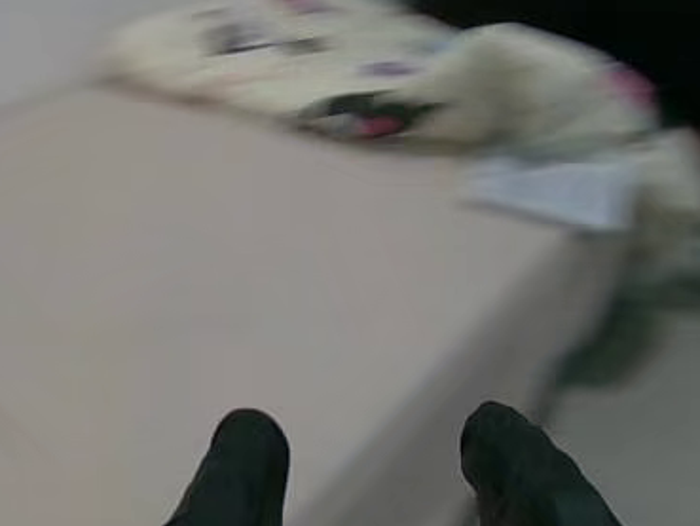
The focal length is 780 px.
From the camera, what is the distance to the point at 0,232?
36.53 inches

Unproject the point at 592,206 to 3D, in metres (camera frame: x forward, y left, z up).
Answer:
(1.030, -0.314, 0.073)

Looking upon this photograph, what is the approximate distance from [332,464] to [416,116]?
58.4cm

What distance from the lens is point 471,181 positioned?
106.5 cm

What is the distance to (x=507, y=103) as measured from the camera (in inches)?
43.19

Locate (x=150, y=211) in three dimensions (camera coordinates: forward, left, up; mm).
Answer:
(976, 251, 64)

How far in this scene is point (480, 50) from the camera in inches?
41.75

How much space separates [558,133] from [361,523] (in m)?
0.608

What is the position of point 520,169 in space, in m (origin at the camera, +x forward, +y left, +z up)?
(1.087, -0.233, 0.127)

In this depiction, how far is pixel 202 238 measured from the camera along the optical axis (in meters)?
0.934

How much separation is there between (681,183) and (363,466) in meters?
0.663

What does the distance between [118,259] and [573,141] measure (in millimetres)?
625

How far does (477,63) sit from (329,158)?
237mm

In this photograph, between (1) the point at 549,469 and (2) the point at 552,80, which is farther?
(2) the point at 552,80

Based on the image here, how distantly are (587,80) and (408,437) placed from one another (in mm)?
559

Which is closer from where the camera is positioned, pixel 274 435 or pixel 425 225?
pixel 274 435

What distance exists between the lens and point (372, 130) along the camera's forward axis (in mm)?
1129

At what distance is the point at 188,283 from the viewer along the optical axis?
0.866 meters

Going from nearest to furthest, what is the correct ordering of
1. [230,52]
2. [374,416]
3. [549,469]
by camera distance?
[549,469] → [374,416] → [230,52]

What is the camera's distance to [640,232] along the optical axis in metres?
1.192

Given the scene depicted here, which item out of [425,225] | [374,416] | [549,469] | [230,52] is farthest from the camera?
[230,52]

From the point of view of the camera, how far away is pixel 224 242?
929mm
